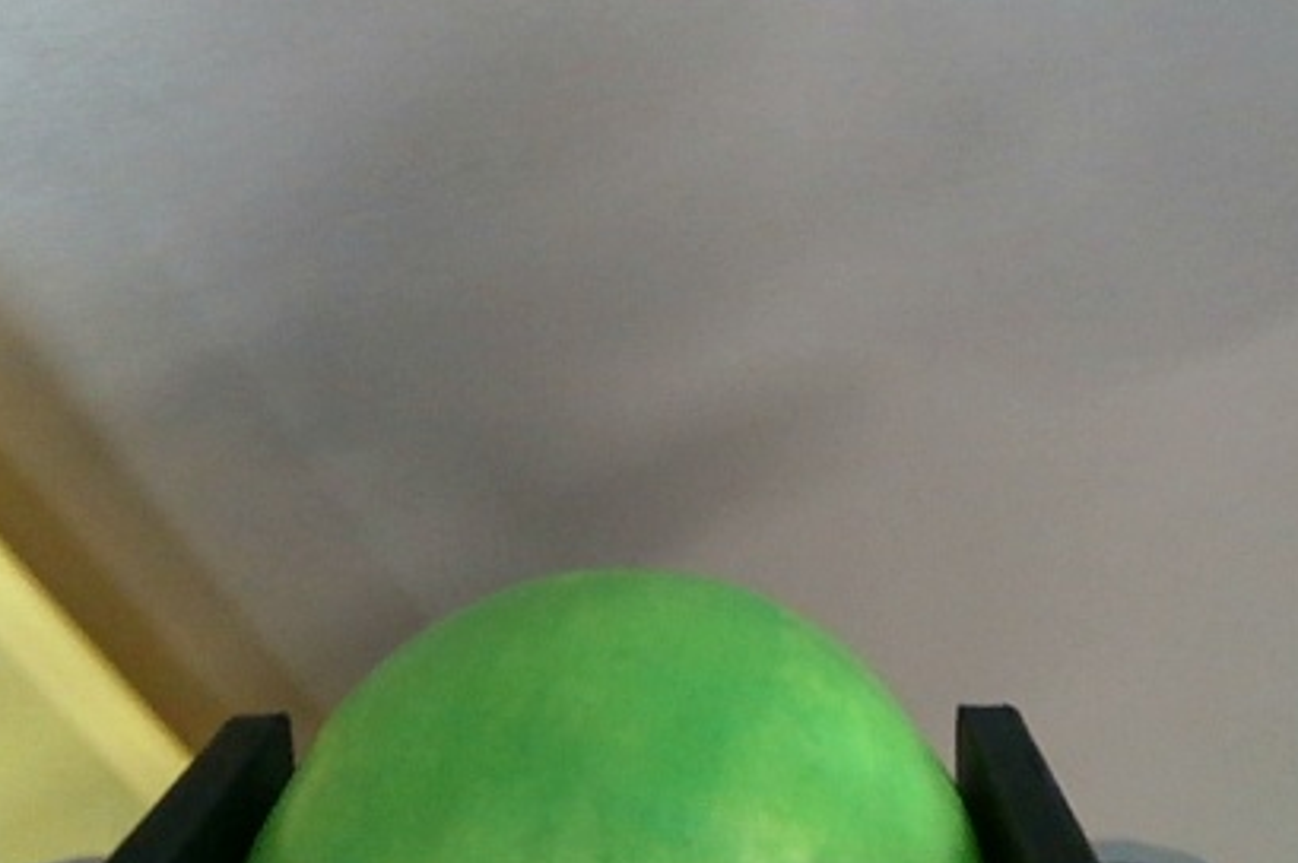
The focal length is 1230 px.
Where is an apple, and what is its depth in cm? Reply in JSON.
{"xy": [623, 810], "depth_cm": 10.7}
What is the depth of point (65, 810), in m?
0.33
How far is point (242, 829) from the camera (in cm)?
13.3
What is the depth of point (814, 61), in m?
0.25
